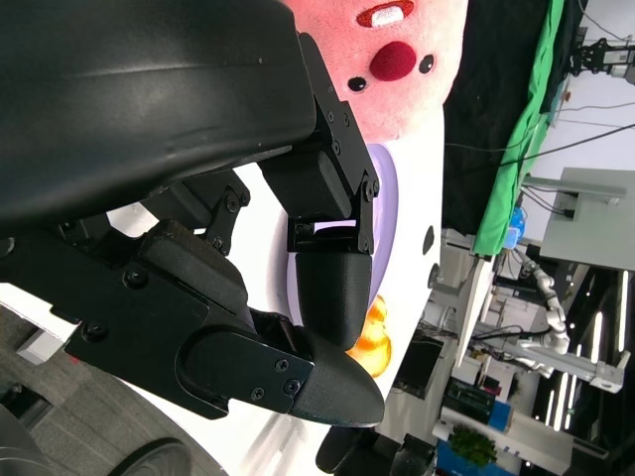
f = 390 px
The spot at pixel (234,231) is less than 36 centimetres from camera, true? Yep
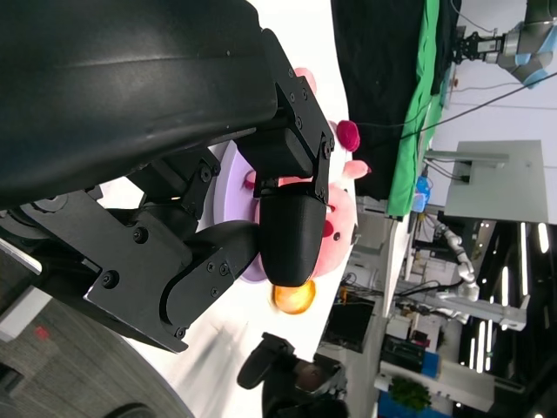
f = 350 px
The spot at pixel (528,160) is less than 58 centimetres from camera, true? Nope
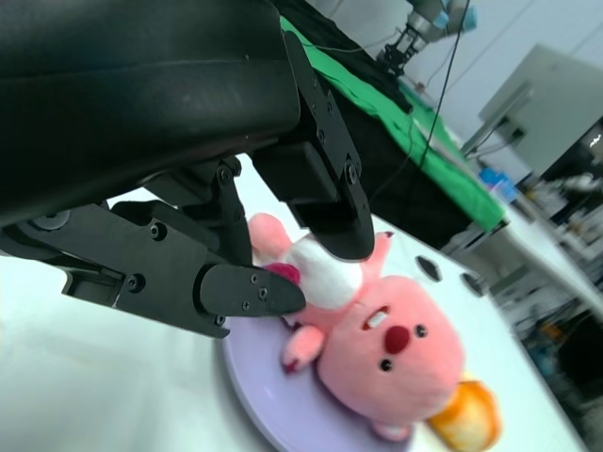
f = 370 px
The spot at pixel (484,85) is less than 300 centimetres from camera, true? Yep
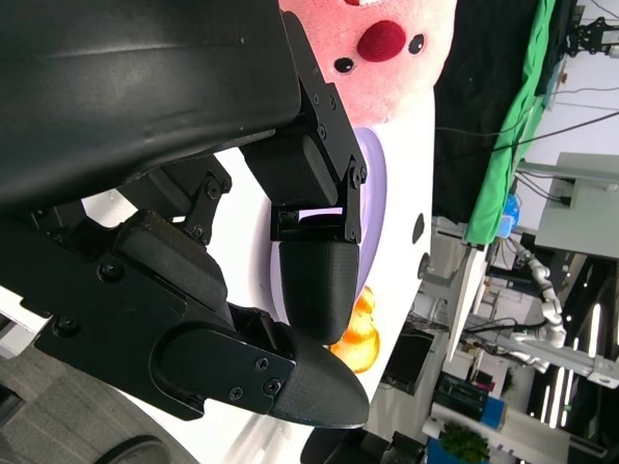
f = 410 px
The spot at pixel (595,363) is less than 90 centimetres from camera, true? Nope
